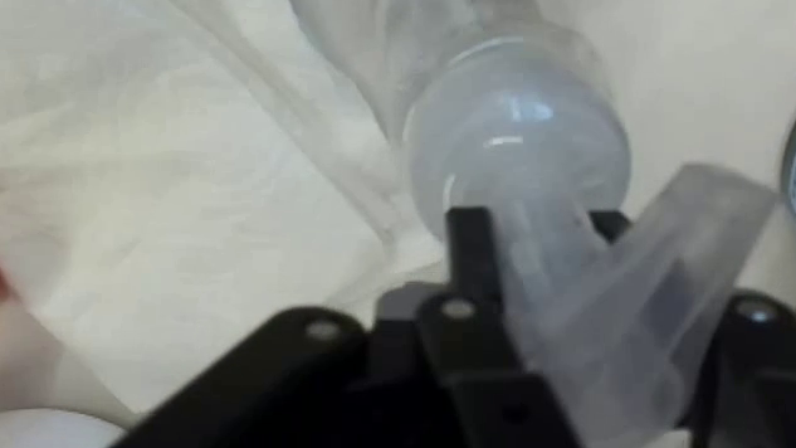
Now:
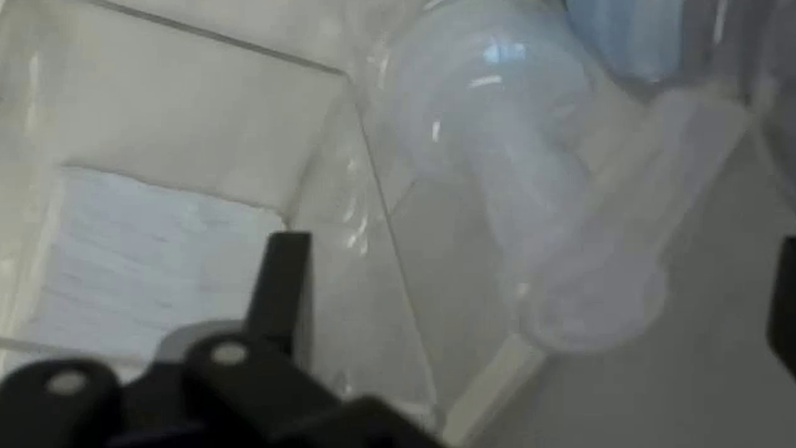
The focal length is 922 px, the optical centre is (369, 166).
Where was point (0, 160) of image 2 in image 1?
hidden
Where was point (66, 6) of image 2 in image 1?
hidden
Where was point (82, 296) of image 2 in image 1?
out of view
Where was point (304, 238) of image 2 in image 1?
on the gripper
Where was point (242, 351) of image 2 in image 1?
on the gripper
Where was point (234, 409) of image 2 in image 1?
on the gripper
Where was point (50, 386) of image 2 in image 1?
on the gripper
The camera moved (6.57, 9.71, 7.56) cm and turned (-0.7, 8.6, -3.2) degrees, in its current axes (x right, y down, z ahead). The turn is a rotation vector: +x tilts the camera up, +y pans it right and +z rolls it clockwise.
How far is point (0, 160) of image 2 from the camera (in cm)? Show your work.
Same point in image 1: hidden, so can't triangulate
Estimated depth ≈ 31.6 cm
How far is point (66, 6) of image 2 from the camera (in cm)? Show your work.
Same point in image 1: hidden, so can't triangulate
Estimated depth ≈ 28.9 cm
